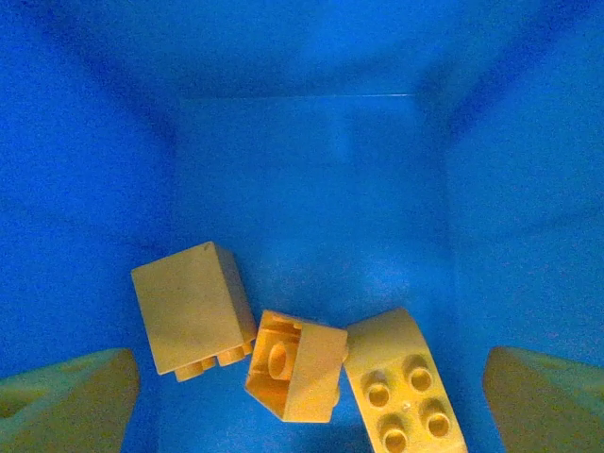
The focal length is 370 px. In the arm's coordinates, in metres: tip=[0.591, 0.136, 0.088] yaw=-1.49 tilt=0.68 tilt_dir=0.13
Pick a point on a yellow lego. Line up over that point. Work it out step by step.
Yellow lego: pixel (399, 392)
Where the gripper would land: (312, 353)
Gap right in the image: about 0.031 m
Gap up in the image: about -0.015 m
Image right, in the arm's axes = (cos(yaw), sin(yaw)) = (cos(-1.49), sin(-1.49)) = (0.081, -0.997)
Image up, in the arm's axes = (-sin(yaw), cos(yaw)) = (0.997, 0.081)
Move = gap right * image right + gap up * image up = 0.031 * (0.081, -0.997) + (-0.015) * (0.997, 0.081) = (-0.012, -0.032) m
New position = tip + move = (0.591, 0.136) + (-0.012, -0.032) = (0.579, 0.104) m
Length of the move = sqrt((-0.012)^2 + (-0.032)^2) = 0.034 m
Lined up before the move (within 0.02 m)? 0.034 >= 0.02, so no
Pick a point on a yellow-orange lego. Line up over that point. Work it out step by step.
Yellow-orange lego: pixel (298, 356)
Where the gripper would land: (312, 353)
Gap right in the image: about -0.004 m
Gap up in the image: about -0.001 m
Image right, in the arm's axes = (cos(yaw), sin(yaw)) = (cos(-1.49), sin(-1.49)) = (0.081, -0.997)
Image up, in the arm's axes = (-sin(yaw), cos(yaw)) = (0.997, 0.081)
Move = gap right * image right + gap up * image up = -0.004 * (0.081, -0.997) + (-0.001) * (0.997, 0.081) = (-0.001, 0.004) m
New position = tip + move = (0.591, 0.136) + (-0.001, 0.004) = (0.590, 0.140) m
Length of the move = sqrt((-0.001)^2 + 0.004^2) = 0.004 m
Lined up before the move (within 0.02 m)? 0.004 < 0.02, so yes
